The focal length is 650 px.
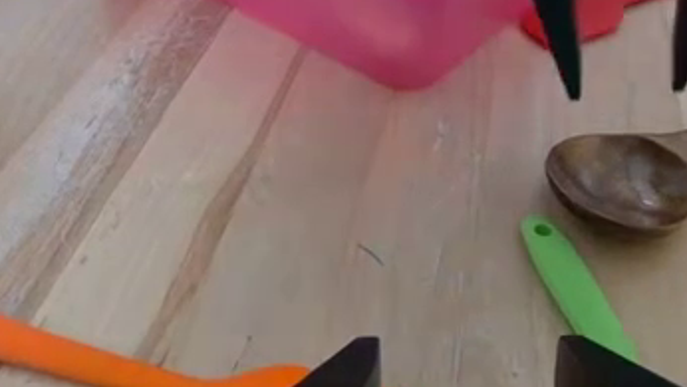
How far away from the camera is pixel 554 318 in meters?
0.22

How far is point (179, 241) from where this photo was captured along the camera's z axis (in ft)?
0.79

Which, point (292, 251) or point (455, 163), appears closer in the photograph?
point (292, 251)

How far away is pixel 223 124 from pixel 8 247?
97mm

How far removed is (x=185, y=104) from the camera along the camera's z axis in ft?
0.98

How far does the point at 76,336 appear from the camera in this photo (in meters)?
0.21

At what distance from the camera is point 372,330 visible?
0.21m

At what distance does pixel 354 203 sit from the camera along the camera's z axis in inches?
10.10

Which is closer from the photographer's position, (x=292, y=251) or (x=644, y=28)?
(x=292, y=251)

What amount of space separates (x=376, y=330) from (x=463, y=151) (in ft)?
0.33

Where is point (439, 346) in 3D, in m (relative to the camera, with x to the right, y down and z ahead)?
(0.032, 0.051, 0.210)

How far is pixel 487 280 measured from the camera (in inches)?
9.06

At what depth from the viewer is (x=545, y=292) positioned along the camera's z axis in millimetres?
227

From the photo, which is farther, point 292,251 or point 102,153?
point 102,153

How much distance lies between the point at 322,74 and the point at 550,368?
17.9 centimetres

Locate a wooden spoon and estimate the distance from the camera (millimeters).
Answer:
(636, 175), 252 millimeters

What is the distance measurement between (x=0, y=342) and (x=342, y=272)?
0.359ft

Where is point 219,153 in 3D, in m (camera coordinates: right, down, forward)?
(-0.050, -0.016, 0.275)
